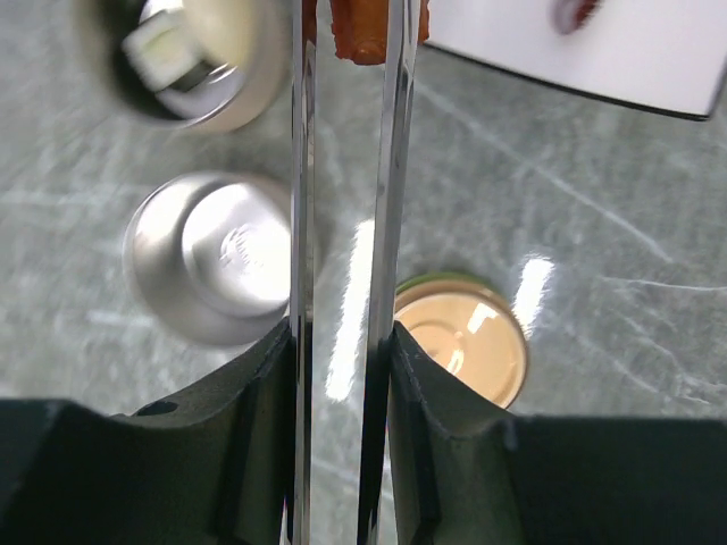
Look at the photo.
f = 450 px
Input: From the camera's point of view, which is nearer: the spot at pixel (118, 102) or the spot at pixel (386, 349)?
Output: the spot at pixel (386, 349)
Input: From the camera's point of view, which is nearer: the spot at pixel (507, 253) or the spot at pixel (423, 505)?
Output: the spot at pixel (423, 505)
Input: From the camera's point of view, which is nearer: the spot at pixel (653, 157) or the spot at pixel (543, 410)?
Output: the spot at pixel (653, 157)
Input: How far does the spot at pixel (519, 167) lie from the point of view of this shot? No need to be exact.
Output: around 0.30 m
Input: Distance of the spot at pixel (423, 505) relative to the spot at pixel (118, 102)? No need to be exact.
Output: around 0.29 m
